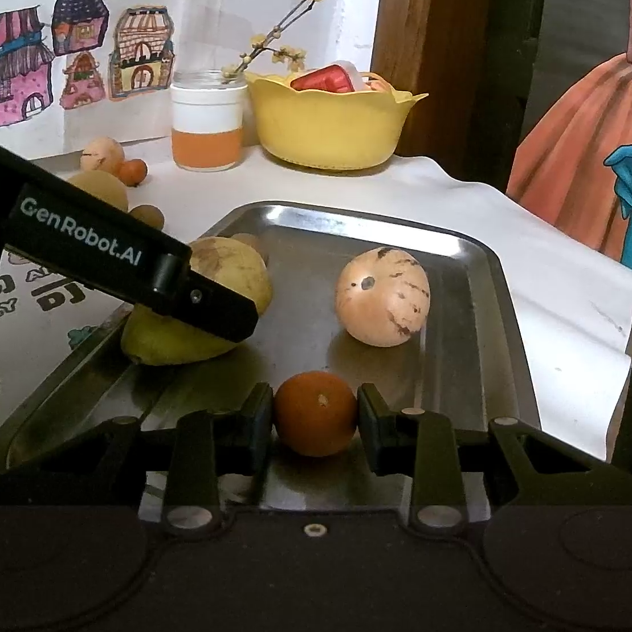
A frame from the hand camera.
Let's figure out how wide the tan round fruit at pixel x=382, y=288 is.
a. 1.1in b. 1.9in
b
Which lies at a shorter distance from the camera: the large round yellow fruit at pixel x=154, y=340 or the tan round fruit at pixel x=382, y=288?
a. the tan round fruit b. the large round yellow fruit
b
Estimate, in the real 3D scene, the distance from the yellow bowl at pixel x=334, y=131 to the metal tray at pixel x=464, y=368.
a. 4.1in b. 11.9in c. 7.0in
b
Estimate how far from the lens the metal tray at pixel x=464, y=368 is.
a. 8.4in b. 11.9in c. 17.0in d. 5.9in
a
